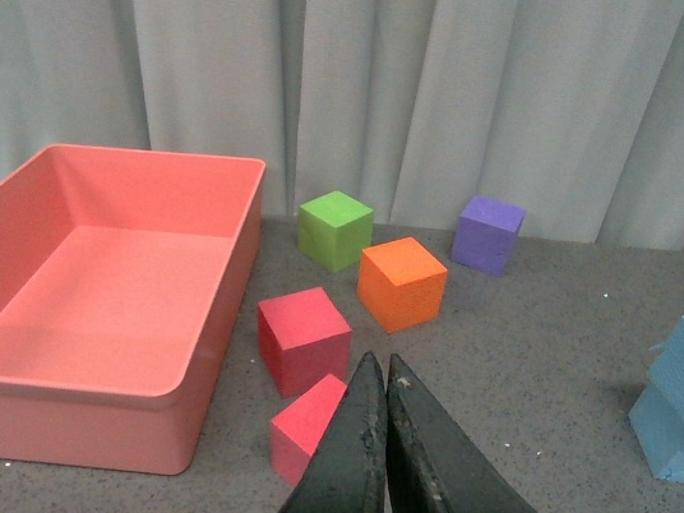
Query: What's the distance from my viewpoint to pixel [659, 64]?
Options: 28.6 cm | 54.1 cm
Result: 54.1 cm
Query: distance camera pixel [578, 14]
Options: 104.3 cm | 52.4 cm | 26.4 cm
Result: 52.4 cm
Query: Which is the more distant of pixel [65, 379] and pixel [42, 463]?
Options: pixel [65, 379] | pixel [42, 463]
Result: pixel [65, 379]
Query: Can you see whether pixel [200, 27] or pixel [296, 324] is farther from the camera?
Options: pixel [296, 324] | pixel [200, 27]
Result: pixel [200, 27]
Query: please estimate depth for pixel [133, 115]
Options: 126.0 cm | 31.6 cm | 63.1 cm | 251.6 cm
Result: 63.1 cm
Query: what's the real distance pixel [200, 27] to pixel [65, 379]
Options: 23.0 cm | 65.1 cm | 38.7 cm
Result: 38.7 cm
